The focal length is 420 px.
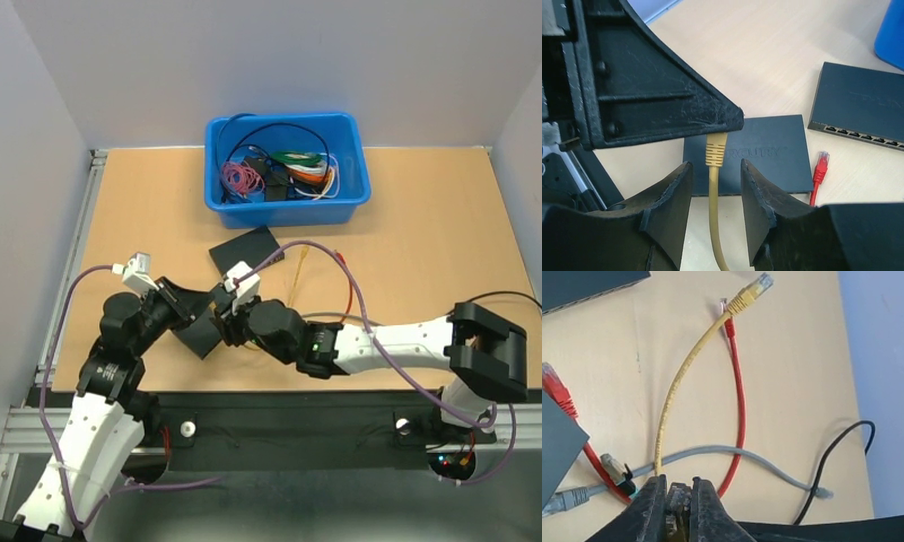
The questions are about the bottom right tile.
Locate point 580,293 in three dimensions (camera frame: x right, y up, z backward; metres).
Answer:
(-0.101, 0.080, -0.297)

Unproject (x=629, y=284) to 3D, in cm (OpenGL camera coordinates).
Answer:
(-7.6, 9.9, -34.6)

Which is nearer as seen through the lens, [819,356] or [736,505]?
[736,505]

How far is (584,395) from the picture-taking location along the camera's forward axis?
31.5 cm

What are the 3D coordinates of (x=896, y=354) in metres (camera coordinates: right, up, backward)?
(0.332, 0.098, -0.835)

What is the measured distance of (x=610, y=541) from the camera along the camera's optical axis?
85 millimetres

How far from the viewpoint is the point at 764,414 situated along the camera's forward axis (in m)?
0.539

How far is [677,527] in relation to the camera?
0.397 ft

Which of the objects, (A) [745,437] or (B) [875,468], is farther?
(B) [875,468]

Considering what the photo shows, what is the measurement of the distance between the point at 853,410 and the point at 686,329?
1.636 feet

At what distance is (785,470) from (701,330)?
220mm

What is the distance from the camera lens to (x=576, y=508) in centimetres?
29.0

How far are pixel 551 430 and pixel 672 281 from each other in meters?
0.230

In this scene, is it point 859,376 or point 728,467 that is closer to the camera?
point 728,467

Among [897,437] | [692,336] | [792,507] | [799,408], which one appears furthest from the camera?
[897,437]

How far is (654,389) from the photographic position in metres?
0.380

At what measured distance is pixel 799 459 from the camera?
1.967ft

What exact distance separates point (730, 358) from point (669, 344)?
0.343ft

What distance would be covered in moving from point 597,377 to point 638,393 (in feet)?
0.145

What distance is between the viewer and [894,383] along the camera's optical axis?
834 mm

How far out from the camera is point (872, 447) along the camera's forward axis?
2.789 ft

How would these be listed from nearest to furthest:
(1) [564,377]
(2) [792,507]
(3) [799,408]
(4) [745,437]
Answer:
(1) [564,377] → (4) [745,437] → (2) [792,507] → (3) [799,408]

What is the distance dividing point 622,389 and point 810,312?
476mm
